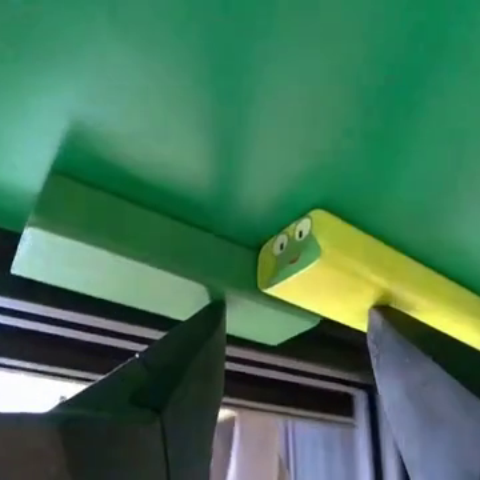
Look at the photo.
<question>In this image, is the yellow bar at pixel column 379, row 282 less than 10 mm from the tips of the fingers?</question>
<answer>No.</answer>
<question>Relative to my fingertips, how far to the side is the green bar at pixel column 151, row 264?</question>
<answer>Left by 34 mm.</answer>
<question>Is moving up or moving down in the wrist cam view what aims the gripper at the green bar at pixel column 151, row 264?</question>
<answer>Up.</answer>
